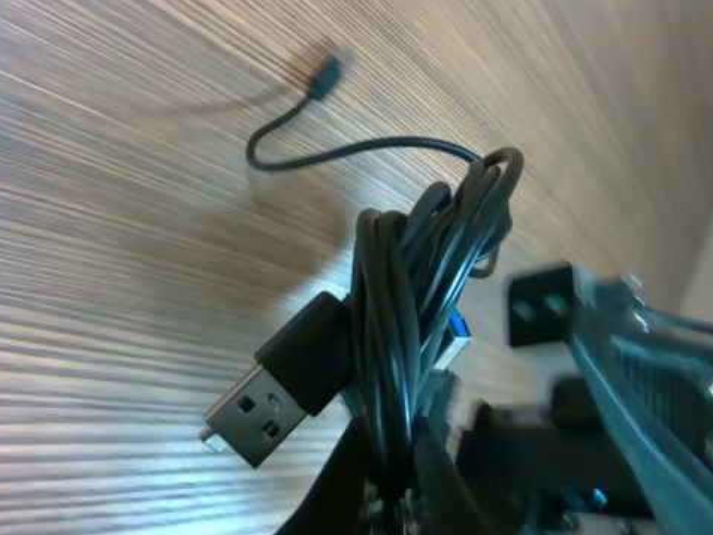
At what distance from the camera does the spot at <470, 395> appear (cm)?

40.4 centimetres.

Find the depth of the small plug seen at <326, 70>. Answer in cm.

23.6 centimetres.

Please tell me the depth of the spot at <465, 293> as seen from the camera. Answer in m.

0.362 metres.

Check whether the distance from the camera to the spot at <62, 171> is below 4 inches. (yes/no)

No.

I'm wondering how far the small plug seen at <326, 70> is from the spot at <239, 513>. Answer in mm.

243 millimetres.

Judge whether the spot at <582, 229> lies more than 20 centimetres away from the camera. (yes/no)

Yes.

